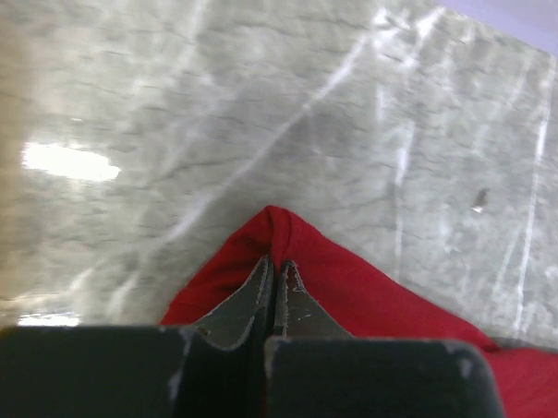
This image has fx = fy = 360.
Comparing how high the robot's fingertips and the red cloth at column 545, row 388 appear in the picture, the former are higher.
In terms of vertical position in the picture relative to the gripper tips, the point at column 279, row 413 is further down.
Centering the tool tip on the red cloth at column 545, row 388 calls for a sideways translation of 18.0 centimeters right.
